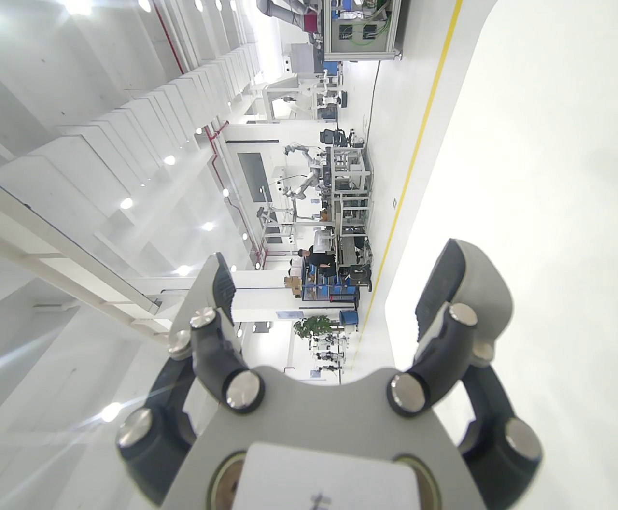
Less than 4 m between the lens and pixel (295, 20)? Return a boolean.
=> True
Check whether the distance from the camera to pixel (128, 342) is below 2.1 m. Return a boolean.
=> False
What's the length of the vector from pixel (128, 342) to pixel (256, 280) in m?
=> Just about 2.82 m.
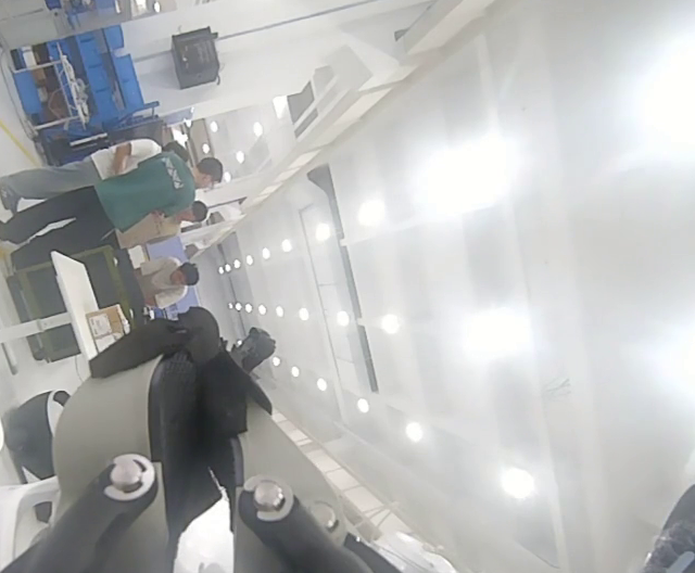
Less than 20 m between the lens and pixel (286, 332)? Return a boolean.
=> True
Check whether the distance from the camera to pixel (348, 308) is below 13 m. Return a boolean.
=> True
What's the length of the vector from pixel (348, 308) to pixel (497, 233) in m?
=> Just about 2.73 m.
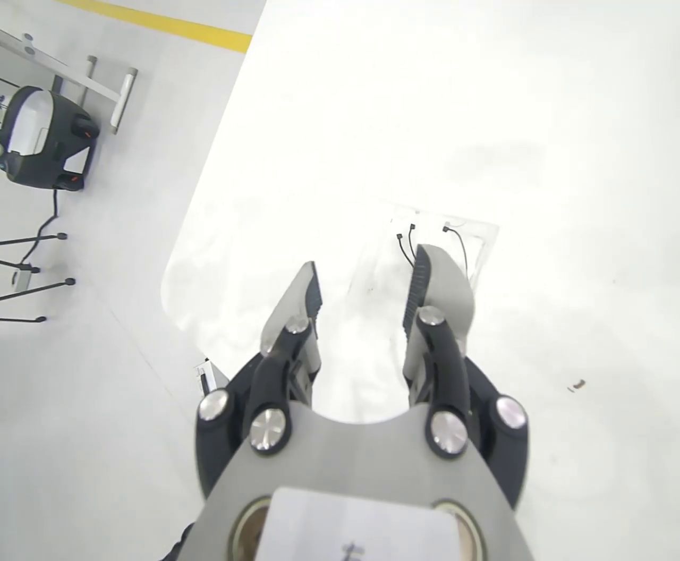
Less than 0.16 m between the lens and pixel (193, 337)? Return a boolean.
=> False
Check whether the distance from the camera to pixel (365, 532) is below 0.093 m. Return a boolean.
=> True
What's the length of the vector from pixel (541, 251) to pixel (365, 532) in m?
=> Just about 0.20 m.
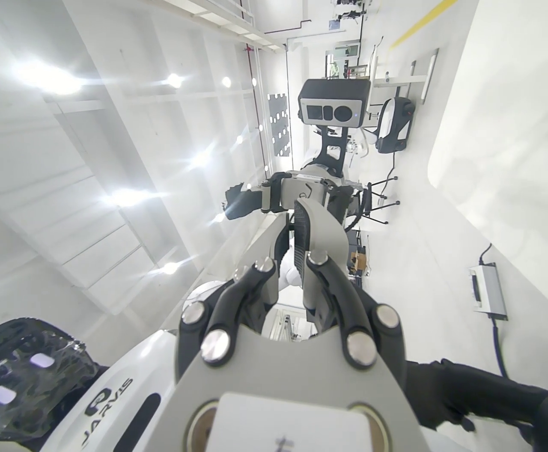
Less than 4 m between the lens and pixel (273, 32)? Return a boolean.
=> False
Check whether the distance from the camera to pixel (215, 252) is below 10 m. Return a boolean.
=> True
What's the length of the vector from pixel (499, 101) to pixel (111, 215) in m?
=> Just about 4.69 m.
